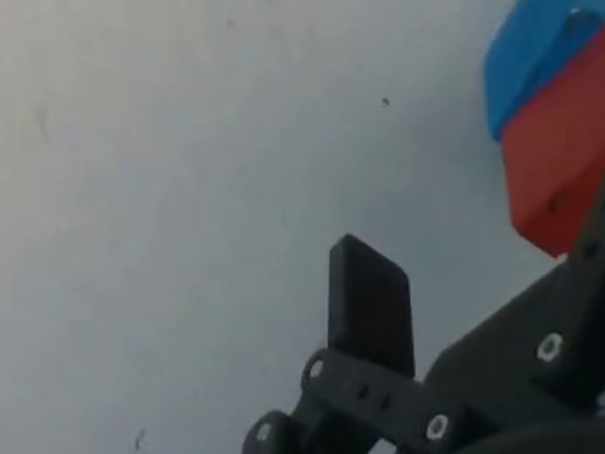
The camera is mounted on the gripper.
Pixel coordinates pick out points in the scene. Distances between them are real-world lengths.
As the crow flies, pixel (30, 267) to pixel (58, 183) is 4.6cm.
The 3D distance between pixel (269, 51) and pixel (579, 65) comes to 11.5cm.
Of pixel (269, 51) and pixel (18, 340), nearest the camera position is pixel (269, 51).
